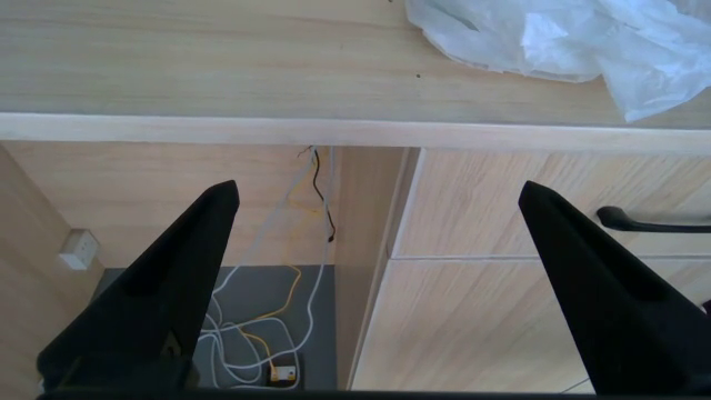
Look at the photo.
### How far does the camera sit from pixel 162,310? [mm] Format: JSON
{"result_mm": 74}

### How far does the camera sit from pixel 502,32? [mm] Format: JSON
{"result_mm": 212}

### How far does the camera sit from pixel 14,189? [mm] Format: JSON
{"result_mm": 806}

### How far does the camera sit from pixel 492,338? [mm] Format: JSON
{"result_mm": 488}

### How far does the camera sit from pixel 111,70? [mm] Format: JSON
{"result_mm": 220}

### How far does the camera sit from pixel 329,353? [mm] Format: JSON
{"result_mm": 1039}

